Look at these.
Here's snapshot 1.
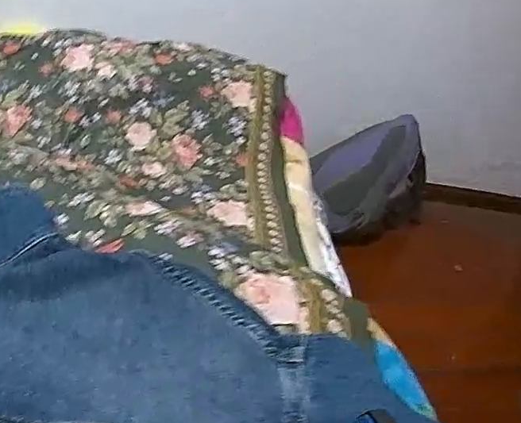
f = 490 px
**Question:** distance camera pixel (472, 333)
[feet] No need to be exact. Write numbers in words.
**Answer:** four feet

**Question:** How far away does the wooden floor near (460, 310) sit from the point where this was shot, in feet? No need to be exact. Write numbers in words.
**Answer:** five feet

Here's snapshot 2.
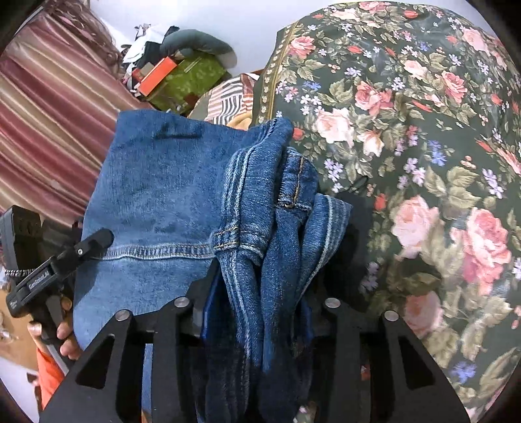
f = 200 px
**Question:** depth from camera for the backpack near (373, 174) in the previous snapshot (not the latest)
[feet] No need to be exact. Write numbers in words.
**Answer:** five feet

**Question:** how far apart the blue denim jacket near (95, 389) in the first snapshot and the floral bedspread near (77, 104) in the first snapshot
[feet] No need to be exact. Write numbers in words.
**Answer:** two feet

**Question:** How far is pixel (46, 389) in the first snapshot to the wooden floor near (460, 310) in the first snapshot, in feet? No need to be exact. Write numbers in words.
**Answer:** five feet

